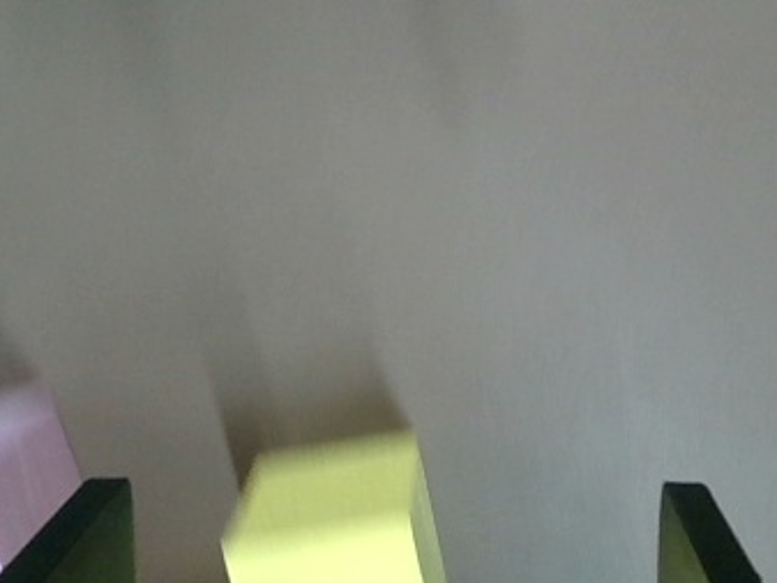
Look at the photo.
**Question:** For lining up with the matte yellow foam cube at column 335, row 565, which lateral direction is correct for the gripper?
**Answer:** left

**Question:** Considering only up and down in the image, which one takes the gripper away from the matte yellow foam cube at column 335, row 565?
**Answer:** up

